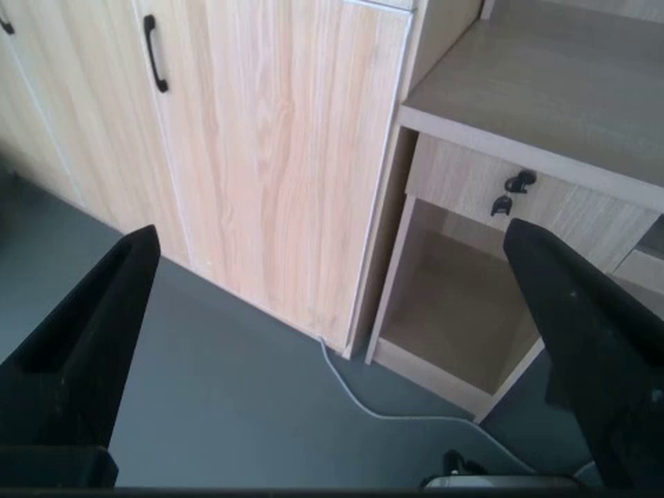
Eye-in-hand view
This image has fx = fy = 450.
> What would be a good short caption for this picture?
Wooden office furniture beside a grey floor
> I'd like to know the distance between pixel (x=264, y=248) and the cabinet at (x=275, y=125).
31.3 cm
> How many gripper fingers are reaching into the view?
Two
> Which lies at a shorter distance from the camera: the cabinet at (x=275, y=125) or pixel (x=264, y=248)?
the cabinet at (x=275, y=125)
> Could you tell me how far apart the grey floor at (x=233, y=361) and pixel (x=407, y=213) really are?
62.6 cm
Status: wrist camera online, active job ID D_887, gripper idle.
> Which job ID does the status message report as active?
D_887
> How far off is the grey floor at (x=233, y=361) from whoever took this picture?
112.2 cm
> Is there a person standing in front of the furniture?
No, there is nobody in view.
